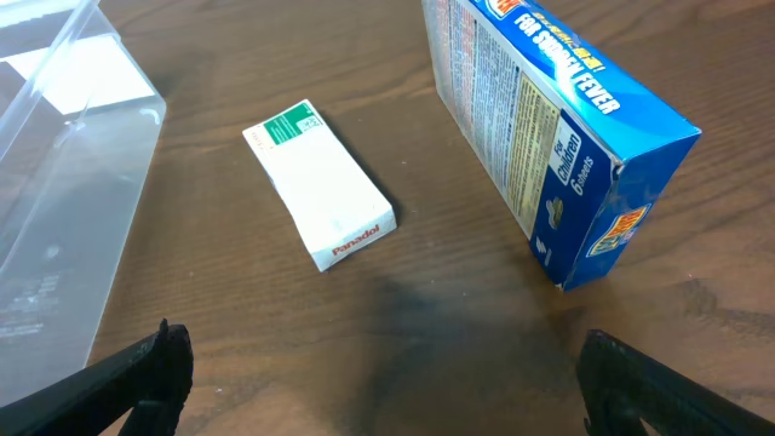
Q: As viewed from the wrist camera, by how much is the blue-and-white box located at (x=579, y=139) above or below the gripper's line?
A: up 4.1 cm
Q: How far forward of the tool tip is the blue-and-white box, along the tool axis?
A: 5.4 cm
Q: Sideways move to line up with the blue-and-white box, please.
A: right 6.3 cm
